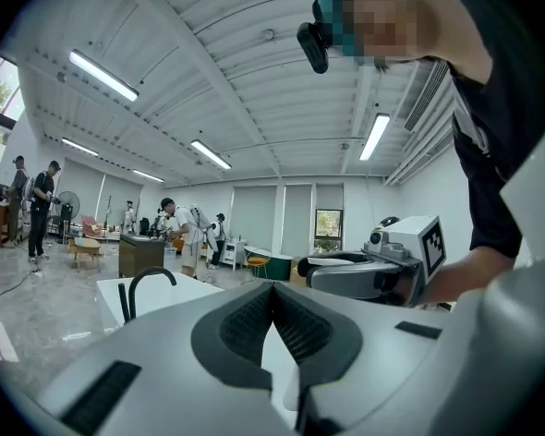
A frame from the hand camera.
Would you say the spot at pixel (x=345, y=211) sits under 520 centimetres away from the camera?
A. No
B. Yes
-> B.
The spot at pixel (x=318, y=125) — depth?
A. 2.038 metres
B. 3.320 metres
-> A.
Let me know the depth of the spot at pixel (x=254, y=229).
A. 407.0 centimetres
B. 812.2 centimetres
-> A.
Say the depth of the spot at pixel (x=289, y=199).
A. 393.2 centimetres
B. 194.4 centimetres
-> A.
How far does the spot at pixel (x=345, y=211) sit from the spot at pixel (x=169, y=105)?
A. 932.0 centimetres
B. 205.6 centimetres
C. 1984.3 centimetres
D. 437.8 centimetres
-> D.
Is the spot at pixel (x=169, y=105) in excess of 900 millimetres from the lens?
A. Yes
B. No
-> A.
